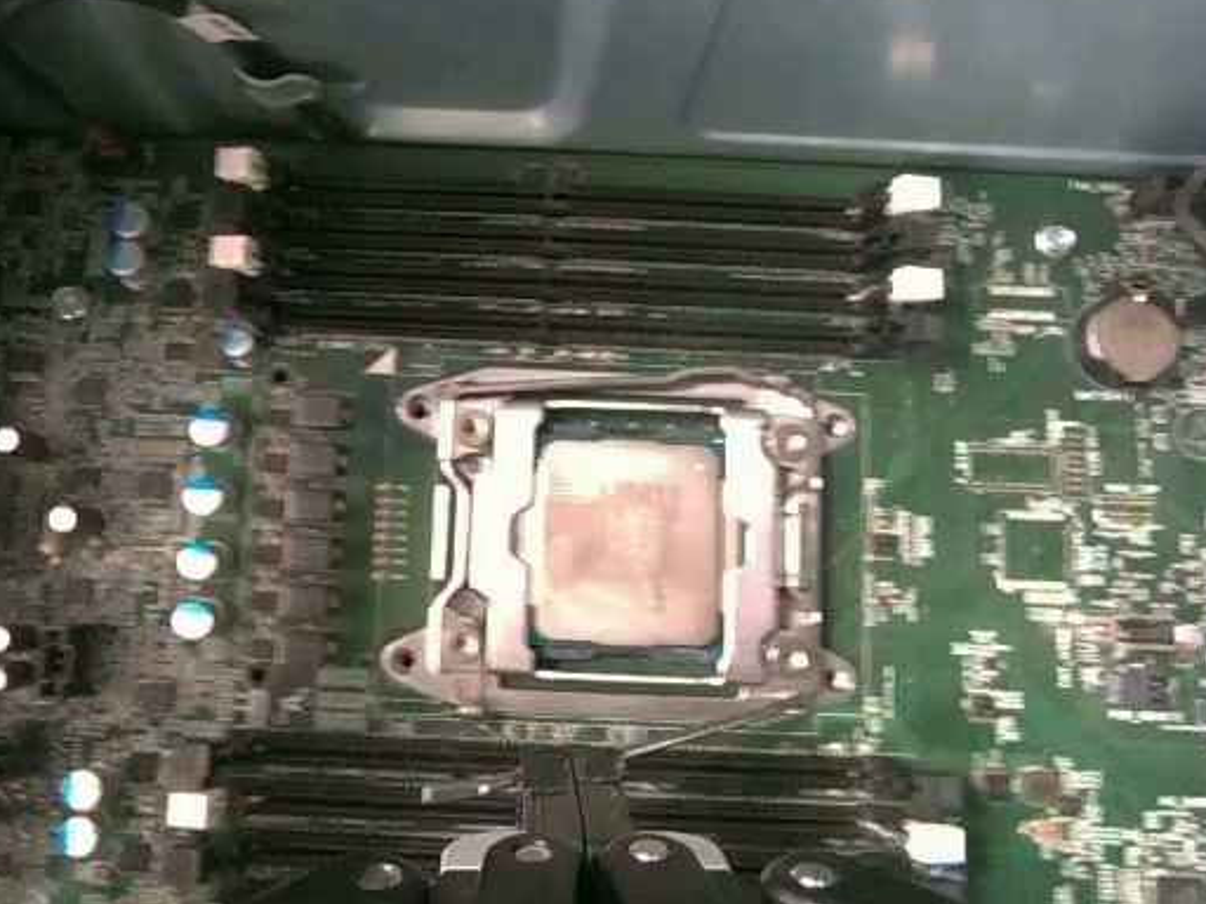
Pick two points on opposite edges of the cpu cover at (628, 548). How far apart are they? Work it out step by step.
True size ~ 8.4 cm
Opposite edges: (435, 546), (821, 550)
Size in pixels = sqrt((821 - 435)**2 + (550 - 546)**2) = 386 px
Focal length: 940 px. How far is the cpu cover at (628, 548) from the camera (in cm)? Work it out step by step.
Distance from the camera = focal length * true size / size in pixels = 940 * 8.4 / 386 = 20.5 cm
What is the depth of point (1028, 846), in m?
0.199
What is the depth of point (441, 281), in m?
0.213
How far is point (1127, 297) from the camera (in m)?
0.210
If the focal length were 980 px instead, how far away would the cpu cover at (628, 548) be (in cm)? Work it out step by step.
Distance from the camera = focal length * true size / size in pixels = 980 * 8.4 / 386 = 21.3 cm
